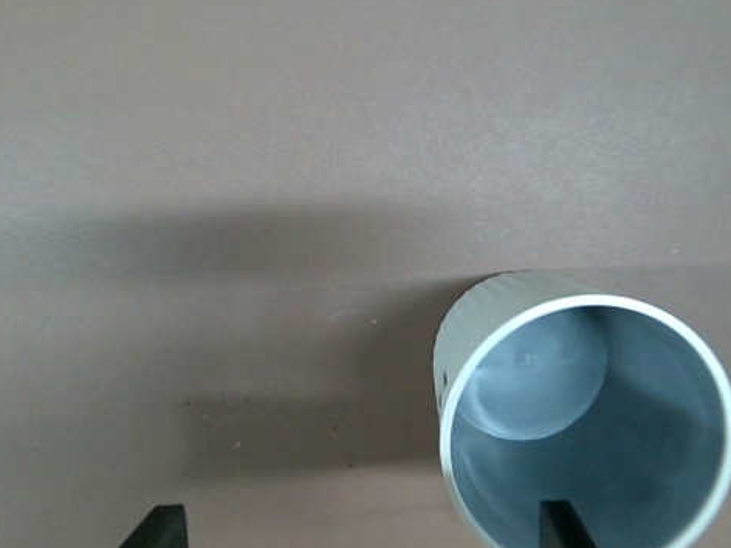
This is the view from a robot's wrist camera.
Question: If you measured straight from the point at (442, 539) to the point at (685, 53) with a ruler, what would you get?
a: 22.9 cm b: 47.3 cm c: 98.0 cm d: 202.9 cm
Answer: a

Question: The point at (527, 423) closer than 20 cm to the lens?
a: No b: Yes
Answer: a

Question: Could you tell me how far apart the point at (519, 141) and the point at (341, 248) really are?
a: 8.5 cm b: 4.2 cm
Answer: a

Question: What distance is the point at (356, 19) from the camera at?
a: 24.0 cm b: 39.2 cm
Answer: a

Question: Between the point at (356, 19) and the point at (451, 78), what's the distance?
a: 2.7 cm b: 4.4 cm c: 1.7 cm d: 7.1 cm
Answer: b

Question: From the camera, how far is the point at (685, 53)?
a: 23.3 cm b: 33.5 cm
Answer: a

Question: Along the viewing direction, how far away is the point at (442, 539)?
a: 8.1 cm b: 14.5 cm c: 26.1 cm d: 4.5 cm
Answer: c

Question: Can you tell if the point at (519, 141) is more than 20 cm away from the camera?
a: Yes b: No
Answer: a

